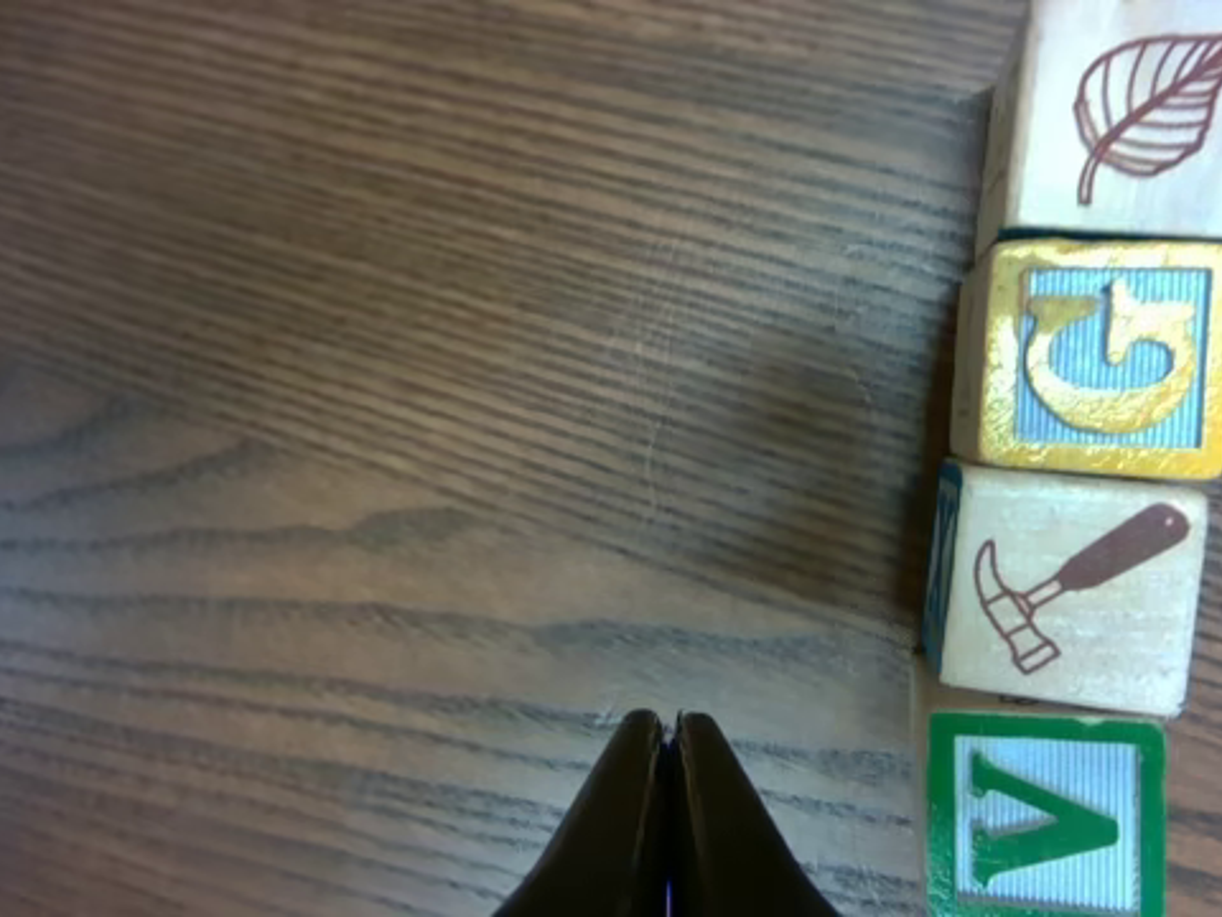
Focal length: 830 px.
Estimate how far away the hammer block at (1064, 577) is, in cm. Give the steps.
Actual span: about 2.9 cm
Endpoints: (1050, 701), (1076, 478)
Span in pixels = sqrt((1076 - 1050)^2 + (701 - 478)^2) = 225 px
Distance = focal length * actual span / span in pixels = 830 * 2.9 / 225 = 10.7 cm
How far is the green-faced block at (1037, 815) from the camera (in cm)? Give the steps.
Actual span: about 3.0 cm
Endpoints: (927, 815), (1164, 815)
Span in pixels = 1164 - 927 = 237 px
Distance = focal length * actual span / span in pixels = 830 * 3.0 / 237 = 10.5 cm
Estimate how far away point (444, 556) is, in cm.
15.9
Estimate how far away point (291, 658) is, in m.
0.167
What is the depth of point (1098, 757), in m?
0.107
